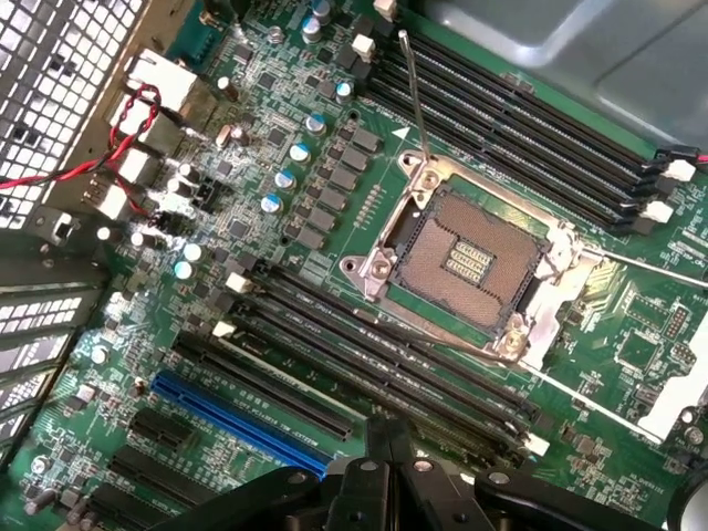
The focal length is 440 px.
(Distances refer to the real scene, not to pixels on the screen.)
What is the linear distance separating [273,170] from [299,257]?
4.2cm

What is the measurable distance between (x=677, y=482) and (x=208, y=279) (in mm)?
243

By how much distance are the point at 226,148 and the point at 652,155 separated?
0.653ft

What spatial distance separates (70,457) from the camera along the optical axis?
0.203 meters

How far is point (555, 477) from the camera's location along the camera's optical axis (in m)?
0.206

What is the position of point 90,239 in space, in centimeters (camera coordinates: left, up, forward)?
(12.1, 1.4, 19.8)

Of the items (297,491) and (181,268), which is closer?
(297,491)

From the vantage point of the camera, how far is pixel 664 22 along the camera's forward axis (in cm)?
14.5

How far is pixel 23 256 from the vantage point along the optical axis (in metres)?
0.169

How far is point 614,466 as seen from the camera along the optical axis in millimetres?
206

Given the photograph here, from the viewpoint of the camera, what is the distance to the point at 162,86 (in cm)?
17.3

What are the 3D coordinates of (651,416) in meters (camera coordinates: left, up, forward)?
(-0.110, -0.054, 0.159)

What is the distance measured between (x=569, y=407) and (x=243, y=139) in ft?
0.646

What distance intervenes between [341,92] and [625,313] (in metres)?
0.169

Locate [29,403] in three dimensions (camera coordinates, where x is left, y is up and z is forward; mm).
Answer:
(146, -60, 195)

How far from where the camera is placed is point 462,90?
0.200 metres

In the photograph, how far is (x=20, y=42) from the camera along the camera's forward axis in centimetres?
12.7

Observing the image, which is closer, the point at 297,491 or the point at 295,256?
the point at 297,491

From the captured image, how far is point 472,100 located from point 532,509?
17.0cm

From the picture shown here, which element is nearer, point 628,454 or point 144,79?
point 144,79

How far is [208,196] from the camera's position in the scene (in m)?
0.196

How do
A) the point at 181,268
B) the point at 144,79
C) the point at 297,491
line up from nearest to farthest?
the point at 297,491 → the point at 144,79 → the point at 181,268

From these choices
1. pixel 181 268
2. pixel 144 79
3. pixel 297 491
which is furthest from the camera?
pixel 181 268
